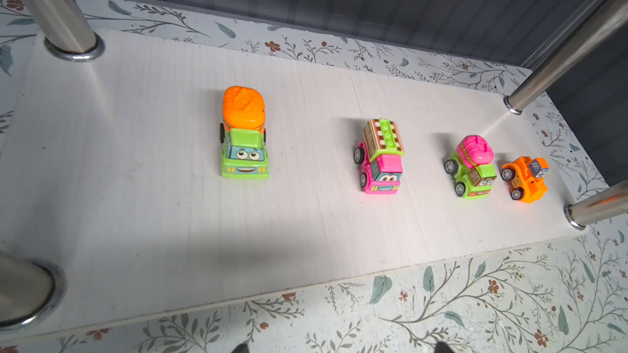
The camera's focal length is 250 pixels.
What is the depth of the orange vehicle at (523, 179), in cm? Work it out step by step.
Actual span ≈ 4.5 cm
Opposite edges: (522, 201), (525, 156)
Apparent span = √((525 − 522)² + (201 − 156)²) = 45 px
Distance = focal length × actual span ÷ apparent span = 250 × 4.5 ÷ 45 = 25.0 cm
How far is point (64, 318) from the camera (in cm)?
11.9
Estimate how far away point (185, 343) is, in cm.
18.2
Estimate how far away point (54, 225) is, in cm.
13.1
